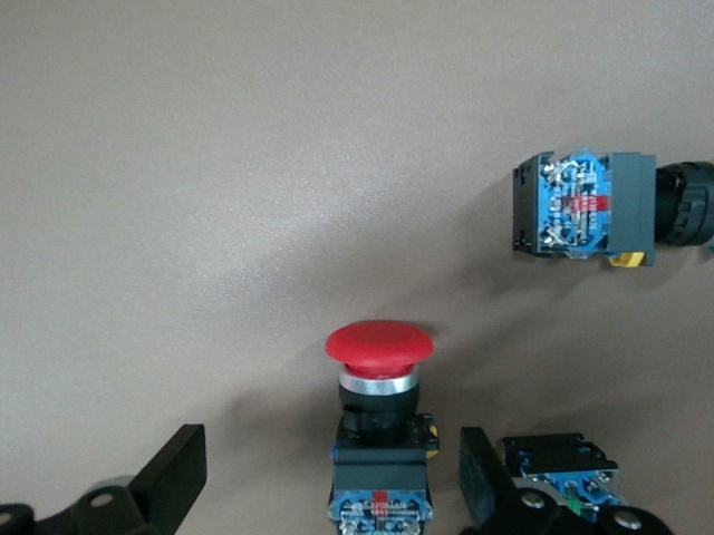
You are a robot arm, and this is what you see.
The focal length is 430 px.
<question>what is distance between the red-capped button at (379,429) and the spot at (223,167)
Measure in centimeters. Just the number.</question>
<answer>11.6</answer>
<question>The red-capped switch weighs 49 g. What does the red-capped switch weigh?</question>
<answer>49 g</answer>
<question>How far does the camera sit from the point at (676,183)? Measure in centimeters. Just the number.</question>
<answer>13.9</answer>
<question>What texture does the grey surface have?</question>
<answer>Fine and slightly grainy</answer>
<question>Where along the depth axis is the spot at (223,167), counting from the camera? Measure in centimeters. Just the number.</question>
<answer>17.2</answer>
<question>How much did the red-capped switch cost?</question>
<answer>Can't tell from the photo</answer>
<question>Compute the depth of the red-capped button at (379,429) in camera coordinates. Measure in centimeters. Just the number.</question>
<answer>15.0</answer>
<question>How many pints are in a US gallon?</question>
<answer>There are 8 US pints in a US gallon.</answer>
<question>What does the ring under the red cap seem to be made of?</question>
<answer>It seems to be made of silvery metal.</answer>
